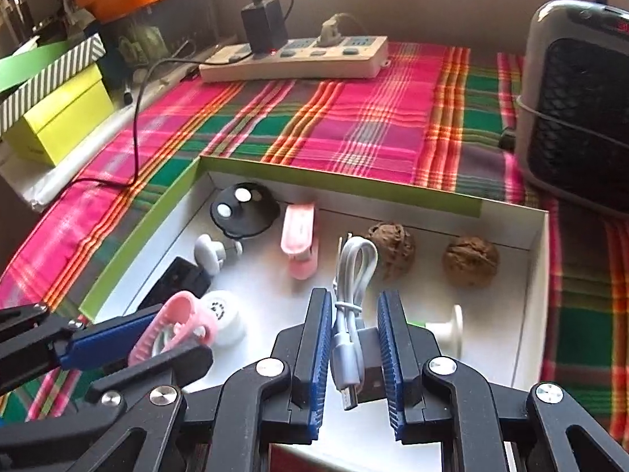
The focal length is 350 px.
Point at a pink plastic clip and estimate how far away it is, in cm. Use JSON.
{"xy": [297, 239], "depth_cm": 18.8}
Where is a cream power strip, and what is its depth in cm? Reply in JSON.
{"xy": [358, 57], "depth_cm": 35.3}
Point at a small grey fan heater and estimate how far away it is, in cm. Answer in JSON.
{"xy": [607, 103], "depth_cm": 14.8}
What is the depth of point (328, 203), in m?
0.22
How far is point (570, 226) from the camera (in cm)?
19.7
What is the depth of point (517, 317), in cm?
16.2
